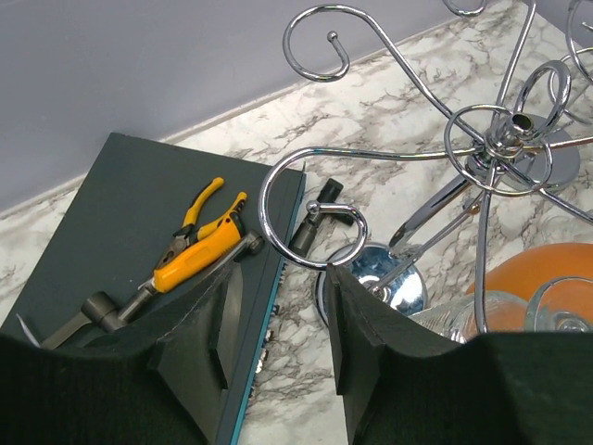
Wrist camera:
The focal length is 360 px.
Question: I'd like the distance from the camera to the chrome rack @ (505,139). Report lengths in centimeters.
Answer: approx. 17.6 cm

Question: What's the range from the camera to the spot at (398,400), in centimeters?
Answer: approx. 5.6 cm

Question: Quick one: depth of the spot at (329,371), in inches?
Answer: approx. 17.2 in

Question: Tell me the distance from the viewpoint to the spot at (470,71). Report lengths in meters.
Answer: approx. 0.660 m

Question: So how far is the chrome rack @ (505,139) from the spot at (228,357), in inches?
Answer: approx. 6.4 in

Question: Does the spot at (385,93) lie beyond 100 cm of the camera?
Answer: nope

